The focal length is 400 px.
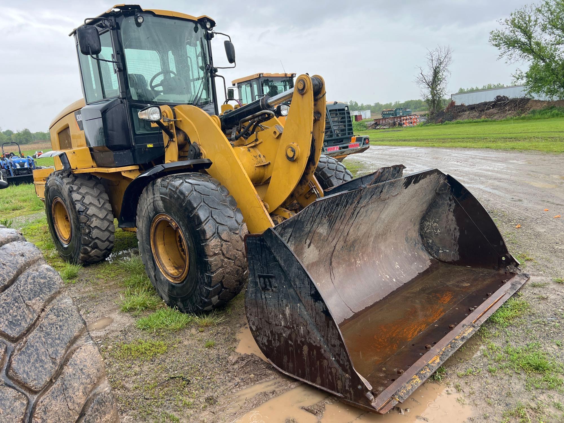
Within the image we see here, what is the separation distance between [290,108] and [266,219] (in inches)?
37.7

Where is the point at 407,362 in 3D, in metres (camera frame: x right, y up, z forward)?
(0.80, -0.96, 2.55)

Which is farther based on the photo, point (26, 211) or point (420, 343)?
point (26, 211)

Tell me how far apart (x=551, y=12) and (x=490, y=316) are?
3923cm

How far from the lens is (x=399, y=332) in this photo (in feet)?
9.61

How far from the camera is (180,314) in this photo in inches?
142

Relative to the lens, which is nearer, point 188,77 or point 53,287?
point 53,287

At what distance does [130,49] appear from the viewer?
4.35 m

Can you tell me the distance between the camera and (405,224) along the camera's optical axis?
4.12 metres

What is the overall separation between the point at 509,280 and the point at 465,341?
1194mm

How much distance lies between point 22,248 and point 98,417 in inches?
28.2

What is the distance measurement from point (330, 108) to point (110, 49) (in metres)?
8.26

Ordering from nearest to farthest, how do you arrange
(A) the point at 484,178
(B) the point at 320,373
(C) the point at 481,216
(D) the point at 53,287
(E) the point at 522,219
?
(D) the point at 53,287
(B) the point at 320,373
(C) the point at 481,216
(E) the point at 522,219
(A) the point at 484,178

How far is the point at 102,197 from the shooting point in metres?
5.17

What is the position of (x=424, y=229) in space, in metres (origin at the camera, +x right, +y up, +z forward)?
(1.50, -0.19, 4.24)

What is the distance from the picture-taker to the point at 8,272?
58.7 inches

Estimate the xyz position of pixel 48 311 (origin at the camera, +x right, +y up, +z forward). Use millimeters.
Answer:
(-874, -373, 1503)

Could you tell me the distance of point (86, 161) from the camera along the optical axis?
16.7 feet

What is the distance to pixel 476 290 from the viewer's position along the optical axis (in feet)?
11.4

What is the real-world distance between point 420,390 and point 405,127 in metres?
38.1

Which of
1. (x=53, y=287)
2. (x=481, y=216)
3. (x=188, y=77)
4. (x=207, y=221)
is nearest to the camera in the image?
(x=53, y=287)

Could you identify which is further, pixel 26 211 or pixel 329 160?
pixel 26 211

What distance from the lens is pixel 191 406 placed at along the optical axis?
247 centimetres
